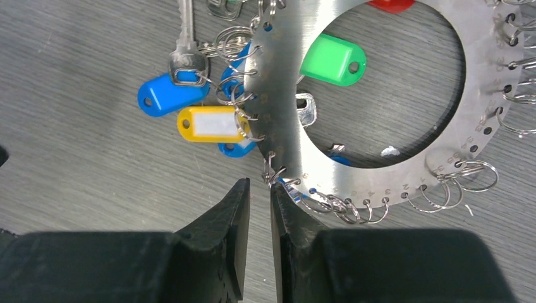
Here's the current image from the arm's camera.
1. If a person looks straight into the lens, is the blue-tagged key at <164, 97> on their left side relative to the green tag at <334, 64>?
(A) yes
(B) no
(B)
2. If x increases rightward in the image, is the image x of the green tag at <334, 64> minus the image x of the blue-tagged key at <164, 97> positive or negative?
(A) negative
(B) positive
(B)
